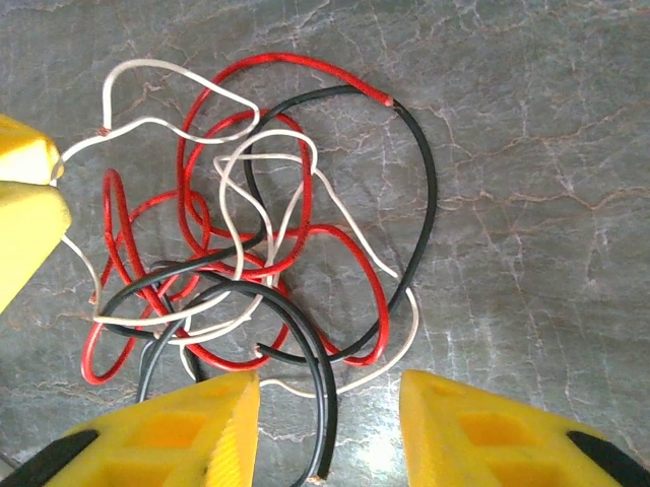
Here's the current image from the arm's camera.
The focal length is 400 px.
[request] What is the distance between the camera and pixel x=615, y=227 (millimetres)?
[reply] 121 mm from the camera.
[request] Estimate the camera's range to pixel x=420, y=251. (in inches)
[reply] 5.5 in or so.
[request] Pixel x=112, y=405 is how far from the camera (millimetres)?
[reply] Approximately 214 mm.
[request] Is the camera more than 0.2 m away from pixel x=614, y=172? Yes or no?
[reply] No.
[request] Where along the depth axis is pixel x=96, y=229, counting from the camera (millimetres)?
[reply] Estimated at 219 mm.
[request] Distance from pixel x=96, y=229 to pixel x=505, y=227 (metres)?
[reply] Straight line: 0.207 m.
